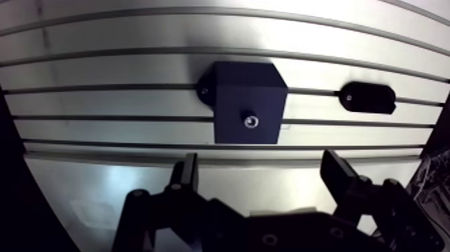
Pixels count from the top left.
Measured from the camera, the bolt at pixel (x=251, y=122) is 10.8in away.
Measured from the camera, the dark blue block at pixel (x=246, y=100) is 10.4in away.
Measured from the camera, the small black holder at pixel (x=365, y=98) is 12.5in away.
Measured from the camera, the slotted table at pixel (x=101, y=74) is 12.4in away.
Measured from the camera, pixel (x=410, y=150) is 16.1in away.
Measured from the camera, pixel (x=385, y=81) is 12.7in away.
